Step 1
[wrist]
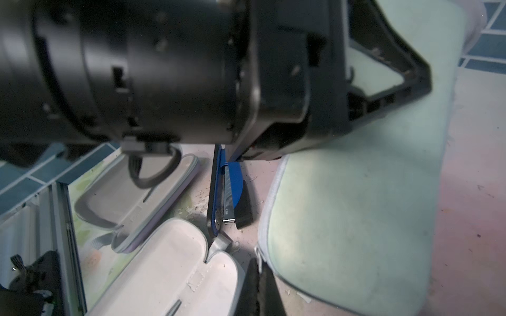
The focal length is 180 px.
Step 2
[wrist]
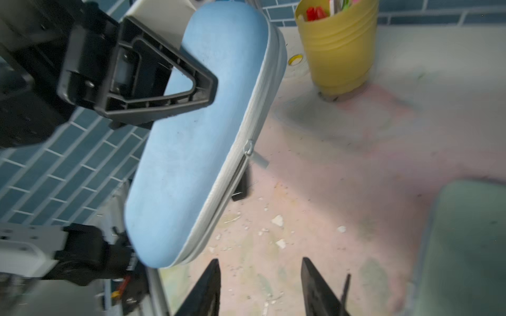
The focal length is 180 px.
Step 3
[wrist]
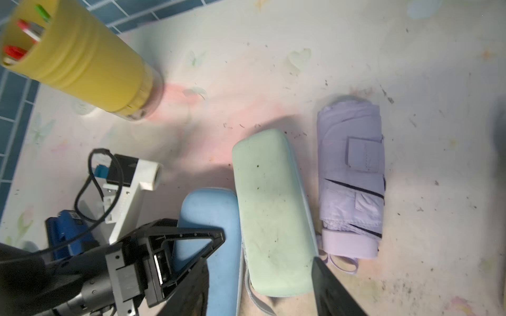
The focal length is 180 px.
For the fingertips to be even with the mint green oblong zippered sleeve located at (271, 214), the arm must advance 0.091 metres.
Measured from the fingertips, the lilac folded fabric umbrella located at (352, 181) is 0.140 metres away.
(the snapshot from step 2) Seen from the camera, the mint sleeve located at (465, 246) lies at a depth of 0.179 metres.
